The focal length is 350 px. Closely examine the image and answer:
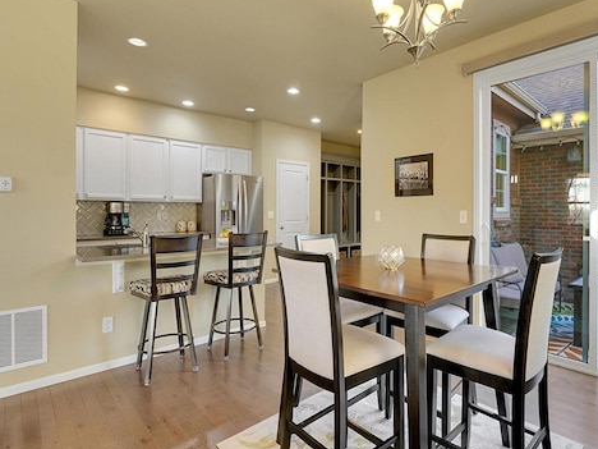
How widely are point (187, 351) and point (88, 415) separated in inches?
39.4

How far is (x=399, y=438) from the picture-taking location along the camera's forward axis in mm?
1515

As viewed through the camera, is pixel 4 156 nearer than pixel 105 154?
Yes

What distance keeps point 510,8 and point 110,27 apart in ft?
10.9

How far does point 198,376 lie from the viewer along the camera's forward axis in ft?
9.21

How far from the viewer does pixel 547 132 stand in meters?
2.77

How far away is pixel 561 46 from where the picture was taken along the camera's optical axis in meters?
2.49

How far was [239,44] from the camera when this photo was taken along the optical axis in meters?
3.35

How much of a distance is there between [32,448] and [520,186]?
3849 mm

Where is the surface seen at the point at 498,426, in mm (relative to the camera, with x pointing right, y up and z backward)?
(1157, -1158, -1954)

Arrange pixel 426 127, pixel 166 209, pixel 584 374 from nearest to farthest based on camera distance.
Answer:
pixel 584 374
pixel 426 127
pixel 166 209

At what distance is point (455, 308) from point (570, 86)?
6.86 ft

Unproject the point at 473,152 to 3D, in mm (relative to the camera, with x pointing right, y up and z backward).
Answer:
(1628, 666, -3075)

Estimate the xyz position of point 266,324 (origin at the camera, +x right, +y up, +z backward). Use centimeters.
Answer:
(-33, -108, -397)

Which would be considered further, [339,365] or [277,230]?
[277,230]

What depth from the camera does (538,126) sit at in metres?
2.84

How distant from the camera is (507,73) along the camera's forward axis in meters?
2.86

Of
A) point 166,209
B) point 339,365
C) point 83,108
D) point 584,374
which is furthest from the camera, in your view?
point 166,209

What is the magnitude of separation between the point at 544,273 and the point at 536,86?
7.67ft

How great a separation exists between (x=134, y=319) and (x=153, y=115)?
10.7 feet

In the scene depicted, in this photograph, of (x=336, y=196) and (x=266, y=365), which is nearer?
(x=266, y=365)

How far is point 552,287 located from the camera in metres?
1.40

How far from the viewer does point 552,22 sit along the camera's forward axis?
8.30 ft
